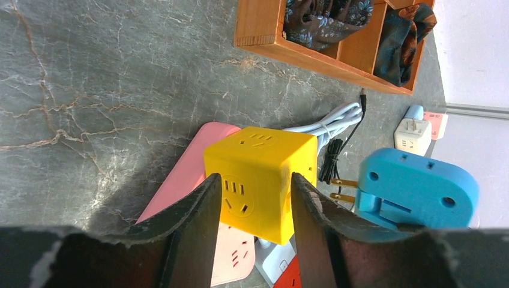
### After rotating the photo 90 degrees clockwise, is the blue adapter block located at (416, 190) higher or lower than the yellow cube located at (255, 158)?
lower

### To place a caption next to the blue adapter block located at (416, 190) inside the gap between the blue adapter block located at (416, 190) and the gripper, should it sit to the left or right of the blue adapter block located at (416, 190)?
left

